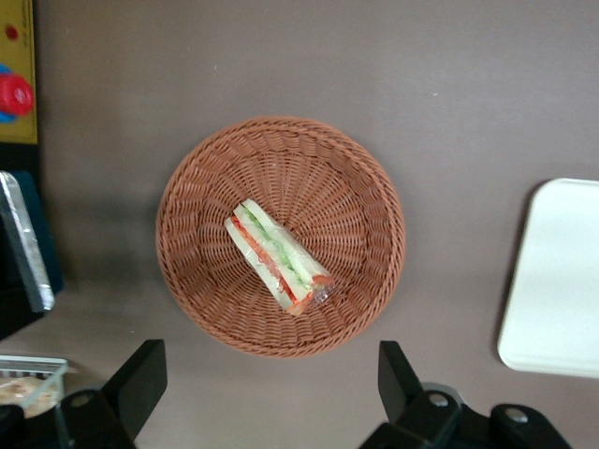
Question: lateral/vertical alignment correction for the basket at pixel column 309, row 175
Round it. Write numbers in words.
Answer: right two centimetres and up seven centimetres

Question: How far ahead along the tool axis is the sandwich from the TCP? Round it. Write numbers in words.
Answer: twenty centimetres

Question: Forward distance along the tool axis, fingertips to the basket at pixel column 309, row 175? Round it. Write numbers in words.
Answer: thirty centimetres

